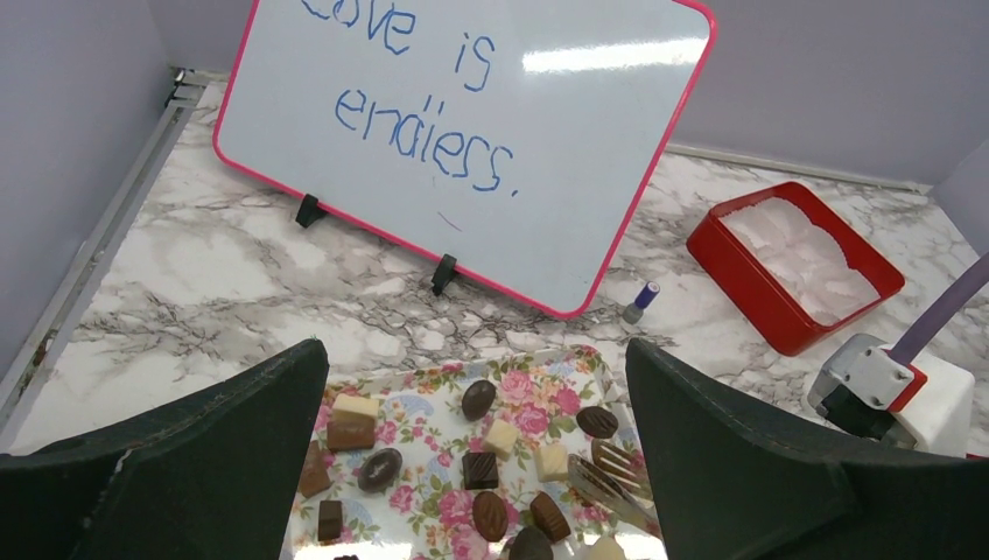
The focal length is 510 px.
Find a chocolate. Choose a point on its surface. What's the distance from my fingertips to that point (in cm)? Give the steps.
Where the fingertips would meet: pixel (474, 350), depth: about 14.9 cm
Chocolate: pixel (383, 466), depth: about 37.3 cm
Forward = object depth - fingertip depth = 37.3 - 14.9 = 22.4 cm
Right of the fingertips: about -7.9 cm
Down from the fingertips: about 11.4 cm
Straight-line distance = sqrt(forward^2 + right^2 + down^2) = sqrt(22.4^2 + (-7.9)^2 + 11.4^2) = 26.3 cm
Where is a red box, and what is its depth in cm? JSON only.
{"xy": [791, 331], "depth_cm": 53.1}
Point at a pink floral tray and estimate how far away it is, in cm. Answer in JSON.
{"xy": [406, 522], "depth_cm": 37.2}
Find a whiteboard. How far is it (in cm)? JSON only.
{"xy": [468, 119], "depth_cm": 47.3}
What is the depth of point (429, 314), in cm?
48.8
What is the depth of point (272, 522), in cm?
11.3
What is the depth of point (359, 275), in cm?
49.7
